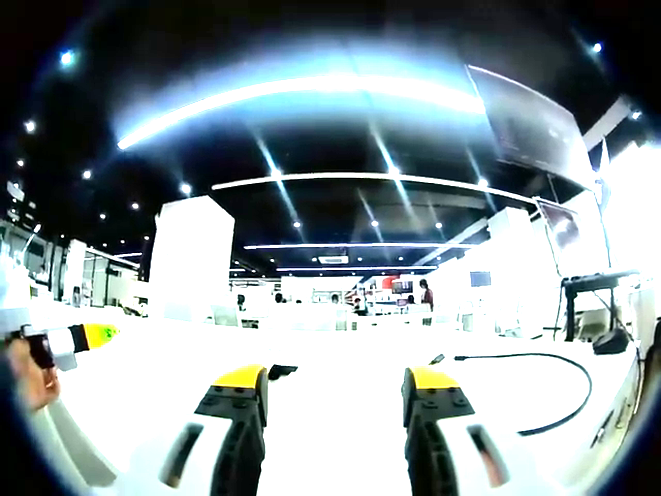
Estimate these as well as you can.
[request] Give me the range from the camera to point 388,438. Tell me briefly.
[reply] About 0.5 feet.
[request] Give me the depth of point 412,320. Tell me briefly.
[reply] Depth: 8.3 feet.
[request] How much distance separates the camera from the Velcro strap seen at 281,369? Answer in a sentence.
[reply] It's about 1.1 feet away.
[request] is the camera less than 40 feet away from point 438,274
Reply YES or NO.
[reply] YES.
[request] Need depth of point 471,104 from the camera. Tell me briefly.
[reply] 4.2 feet.
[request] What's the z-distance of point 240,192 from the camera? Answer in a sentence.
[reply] I'd say 12.0 feet.
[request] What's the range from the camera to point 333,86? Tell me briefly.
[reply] Approximately 4.4 feet.
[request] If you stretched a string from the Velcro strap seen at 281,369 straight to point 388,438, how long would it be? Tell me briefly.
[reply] Close to 0.8 feet.
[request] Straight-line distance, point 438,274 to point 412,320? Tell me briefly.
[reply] approx 12.1 feet
